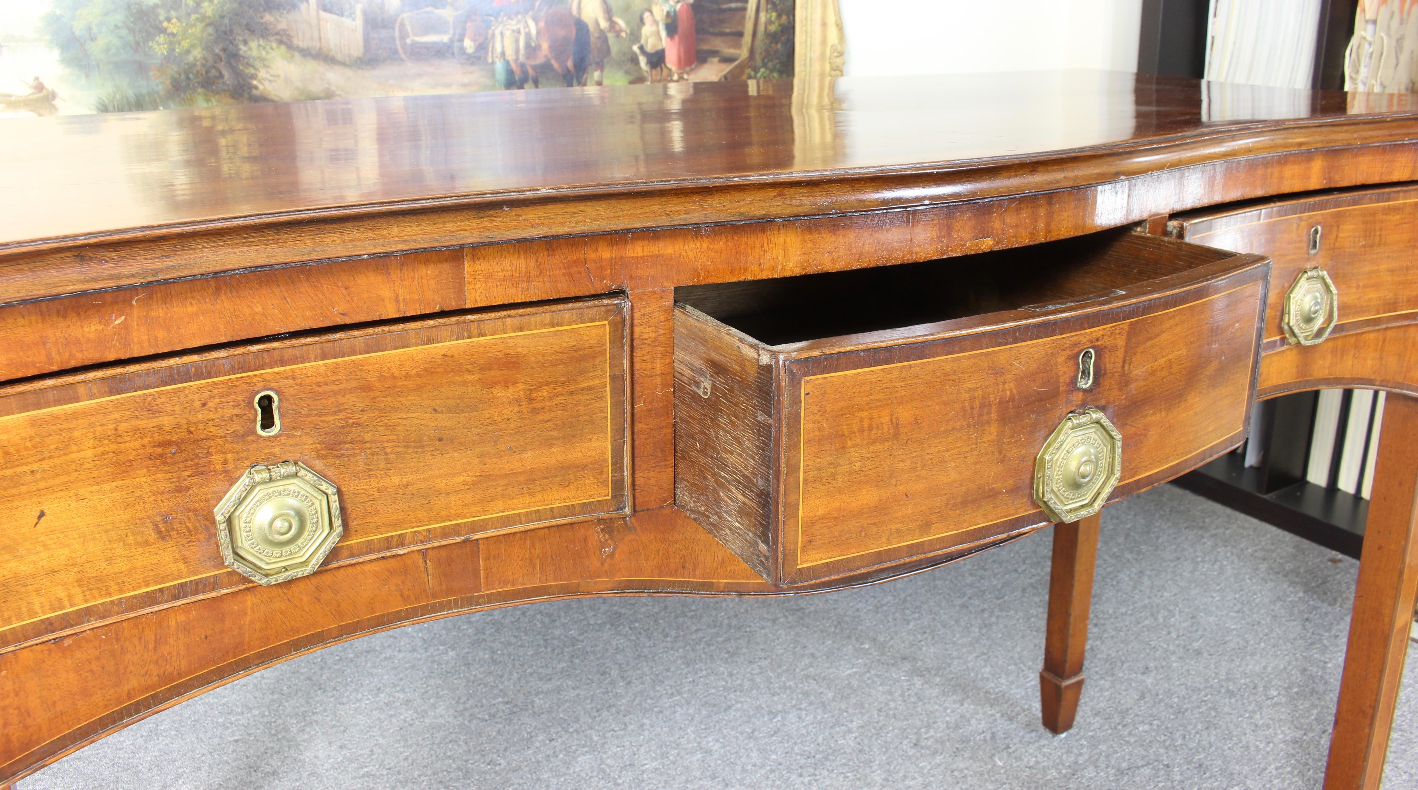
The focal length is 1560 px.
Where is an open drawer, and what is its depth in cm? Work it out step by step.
Location: (956, 396)
Edges: (675, 451), (1258, 336)
Apparent size = √((1258 − 675)² + (451 − 336)²) = 594 px
True size ≈ 45.0 cm
Depth = focal length × true size ÷ apparent size = 1560 × 45.0 ÷ 594 = 118.2 cm
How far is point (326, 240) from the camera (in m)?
1.053
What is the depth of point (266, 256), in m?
1.043
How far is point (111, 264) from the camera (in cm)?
100.4
